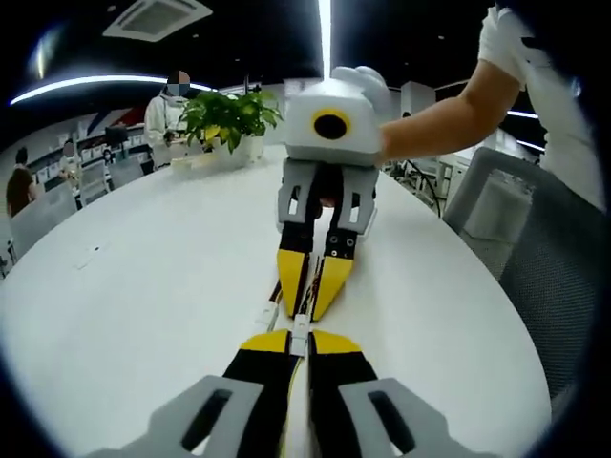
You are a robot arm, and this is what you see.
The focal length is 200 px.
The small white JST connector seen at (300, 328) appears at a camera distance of 12.4 cm.
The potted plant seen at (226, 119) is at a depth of 54.4 cm.
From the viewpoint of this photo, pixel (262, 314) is 13.2 cm away.
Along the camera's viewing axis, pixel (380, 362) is 10.6 cm out.
